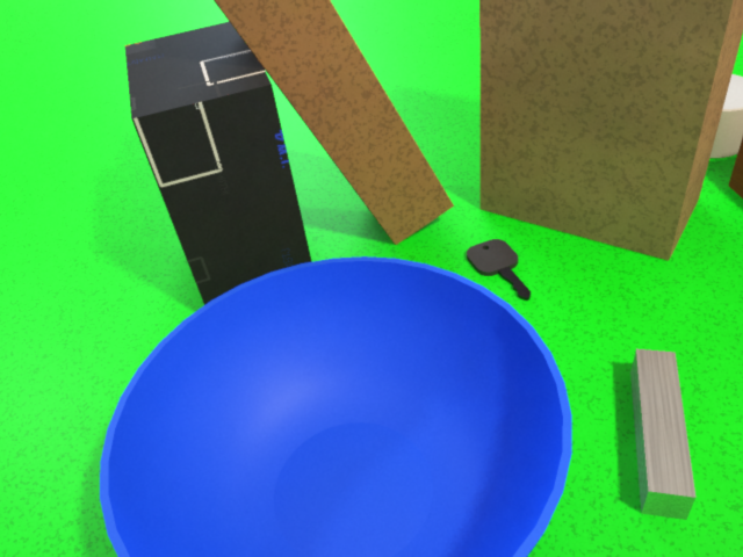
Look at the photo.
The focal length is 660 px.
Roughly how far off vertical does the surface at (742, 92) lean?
90°
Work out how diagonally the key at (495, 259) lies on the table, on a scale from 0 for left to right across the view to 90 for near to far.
69°
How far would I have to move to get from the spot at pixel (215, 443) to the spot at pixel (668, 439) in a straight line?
18.9cm
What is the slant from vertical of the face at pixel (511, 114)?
0°
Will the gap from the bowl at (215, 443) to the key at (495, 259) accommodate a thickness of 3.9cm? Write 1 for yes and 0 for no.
1
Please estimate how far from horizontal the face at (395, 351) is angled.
47°
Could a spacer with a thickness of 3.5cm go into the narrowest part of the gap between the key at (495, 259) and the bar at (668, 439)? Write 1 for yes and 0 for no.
1
